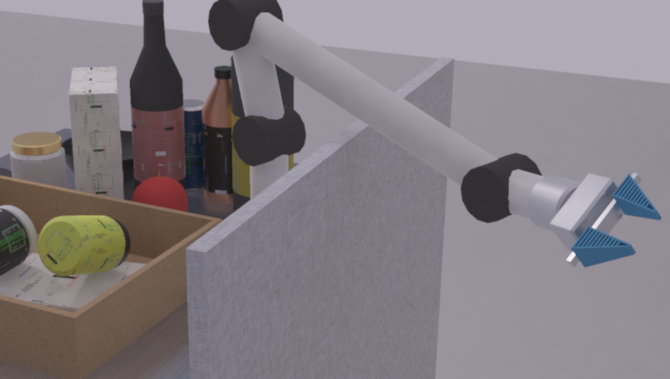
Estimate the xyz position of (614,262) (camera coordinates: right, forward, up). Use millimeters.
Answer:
(914, 3506, -239)

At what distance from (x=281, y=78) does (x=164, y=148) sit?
0.693ft

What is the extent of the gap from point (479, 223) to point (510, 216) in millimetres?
136

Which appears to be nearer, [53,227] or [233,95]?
[53,227]

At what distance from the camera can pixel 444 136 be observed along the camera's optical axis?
46.49 inches

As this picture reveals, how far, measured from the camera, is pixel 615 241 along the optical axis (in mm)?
1007

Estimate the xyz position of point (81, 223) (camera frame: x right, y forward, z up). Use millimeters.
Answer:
(-295, 1250, -40)

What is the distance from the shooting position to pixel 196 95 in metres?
5.284

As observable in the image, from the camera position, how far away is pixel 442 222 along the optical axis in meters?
1.716

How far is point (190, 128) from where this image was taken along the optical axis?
5.290 ft

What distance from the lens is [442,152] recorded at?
1.176 meters

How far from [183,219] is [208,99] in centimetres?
26.7

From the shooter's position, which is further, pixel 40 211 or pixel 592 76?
pixel 592 76

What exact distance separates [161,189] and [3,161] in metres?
0.424

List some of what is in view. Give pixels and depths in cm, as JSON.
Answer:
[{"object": "box", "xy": [96, 131], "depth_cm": 142.4}, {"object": "bottle", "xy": [156, 104], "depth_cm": 152.1}]

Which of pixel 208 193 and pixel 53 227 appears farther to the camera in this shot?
pixel 208 193

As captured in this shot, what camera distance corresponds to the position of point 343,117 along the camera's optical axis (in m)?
4.991

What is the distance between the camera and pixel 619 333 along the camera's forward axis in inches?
119.92
